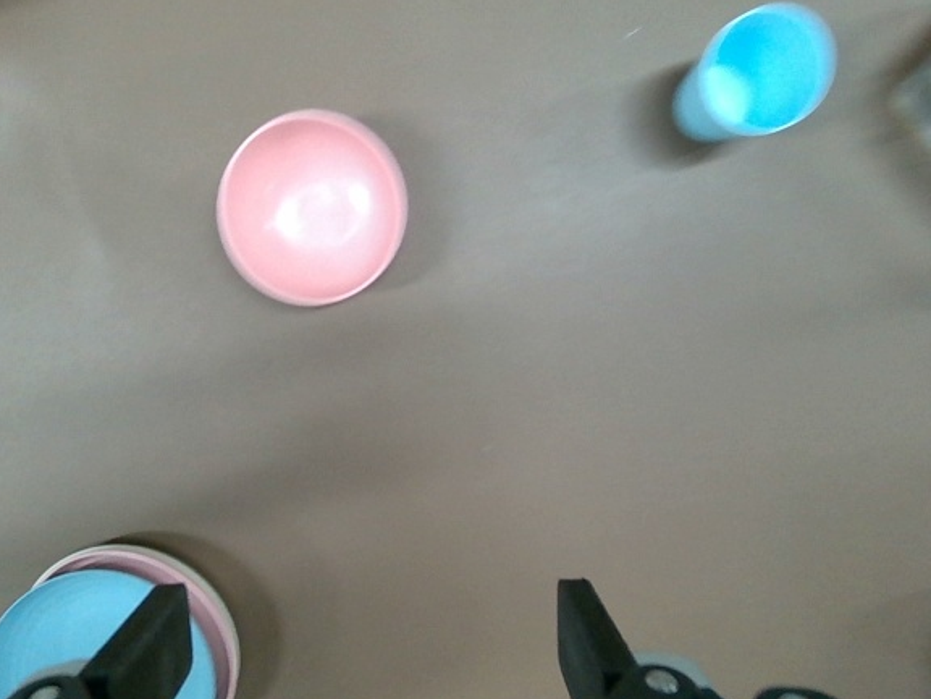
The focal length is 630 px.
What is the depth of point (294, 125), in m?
0.457
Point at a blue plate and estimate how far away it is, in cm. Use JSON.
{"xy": [55, 626], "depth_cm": 50.8}
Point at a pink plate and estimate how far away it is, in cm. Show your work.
Position in the image: (311, 201)
Edges: (244, 276), (381, 139)
Apparent span = sqrt((381 - 244)**2 + (276 - 139)**2) = 194 px
True span ~ 14.4 cm
Depth = focal length * true span / apparent span = 630 * 14.4 / 194 = 46.8 cm
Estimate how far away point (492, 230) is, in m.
0.502
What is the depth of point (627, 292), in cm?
50.2
